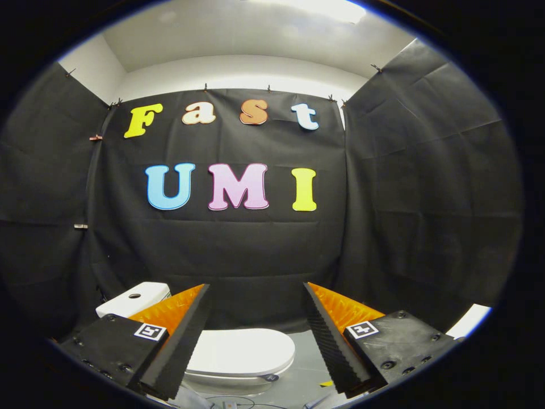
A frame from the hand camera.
**Question:** For this image, determine the depth of the white cistern at (133, 299).
Options: 33.2 inches | 66.4 inches | 16.6 inches
**Answer:** 16.6 inches

**Question:** Please identify which of point (392, 162) and point (256, 229) is nearest the camera.
Options: point (256, 229) | point (392, 162)
**Answer:** point (392, 162)

**Question:** Given 22 inches, is point (269, 208) nearer the camera than that?
Options: No | Yes
**Answer:** No

